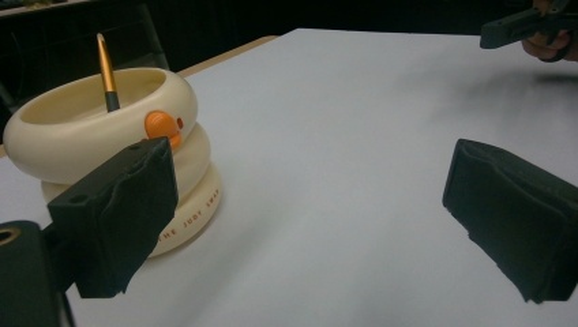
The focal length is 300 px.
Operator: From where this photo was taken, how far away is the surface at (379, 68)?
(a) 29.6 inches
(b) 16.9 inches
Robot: b
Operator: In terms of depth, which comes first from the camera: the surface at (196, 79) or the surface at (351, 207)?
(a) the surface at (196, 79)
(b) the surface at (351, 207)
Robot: b
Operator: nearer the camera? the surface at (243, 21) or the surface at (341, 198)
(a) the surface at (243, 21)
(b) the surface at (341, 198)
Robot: b
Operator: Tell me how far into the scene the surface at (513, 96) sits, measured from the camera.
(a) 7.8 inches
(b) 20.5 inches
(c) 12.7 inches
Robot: c
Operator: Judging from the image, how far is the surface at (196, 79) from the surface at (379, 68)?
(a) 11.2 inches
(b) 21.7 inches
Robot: a
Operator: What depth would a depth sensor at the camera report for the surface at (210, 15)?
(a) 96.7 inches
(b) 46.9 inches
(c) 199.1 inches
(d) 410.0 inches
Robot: a
